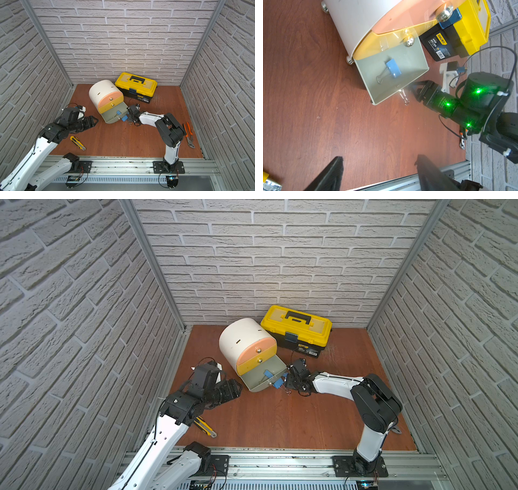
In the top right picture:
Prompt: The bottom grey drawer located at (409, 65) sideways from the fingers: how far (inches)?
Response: 3.6 in to the right

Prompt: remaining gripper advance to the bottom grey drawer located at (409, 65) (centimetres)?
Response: Approximately 29.1 cm

